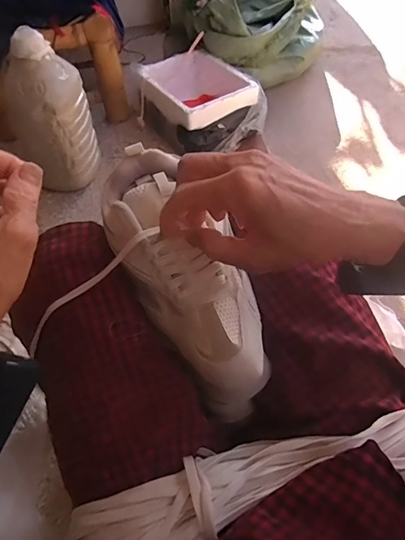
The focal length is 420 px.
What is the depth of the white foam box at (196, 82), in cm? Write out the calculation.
Endpoints: (140, 90), (259, 90)
Physical size ≈ 39.0 cm
Size in pixels = 259 - 140 = 119 px
Depth = focal length · physical size / size in pixels = 420 · 39.0 / 119 = 137.6 cm
